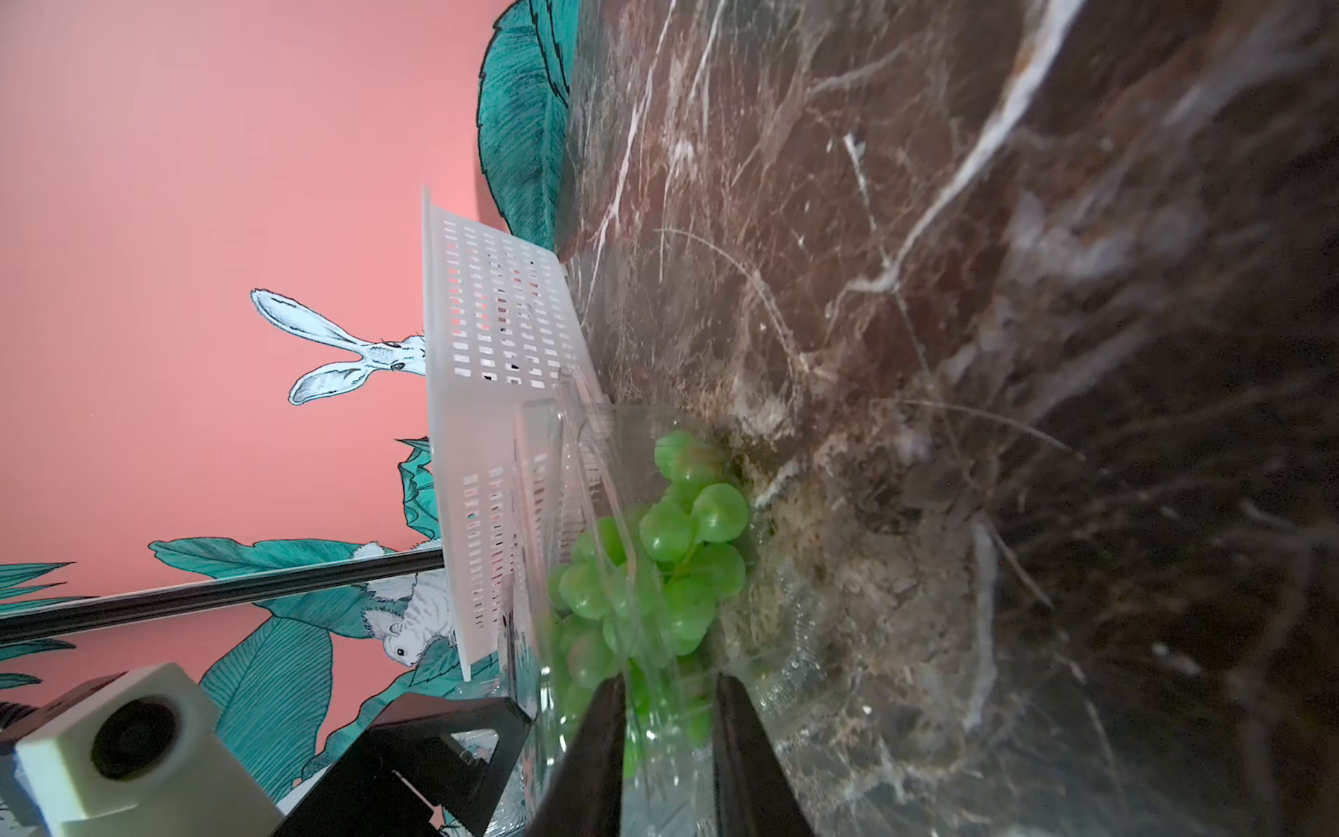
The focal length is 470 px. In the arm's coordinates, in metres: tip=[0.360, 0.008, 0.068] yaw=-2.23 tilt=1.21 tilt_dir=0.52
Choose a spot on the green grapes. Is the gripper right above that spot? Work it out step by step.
Green grapes: at (681, 536)
Going straight down, the gripper lands at: (881, 641)
Offset right in the image ≈ -0.055 m
Offset up in the image ≈ 0.012 m
Image right, in the arm's axes = (cos(yaw), sin(yaw)) = (cos(-2.23), sin(-2.23)) = (-0.612, -0.790)
Image up, in the arm's axes = (-sin(yaw), cos(yaw)) = (0.790, -0.612)
Move = offset right × image right + offset up × image up = -0.055 × (-0.612, -0.790) + 0.012 × (0.790, -0.612) = (0.043, 0.036) m
Target = tip + move = (0.360, 0.008) + (0.043, 0.036) = (0.403, 0.044) m
Distance to move = √(0.043² + 0.036²) = 0.056 m
Lined up (within 0.02 m)? 0.056 ≥ 0.02, so no
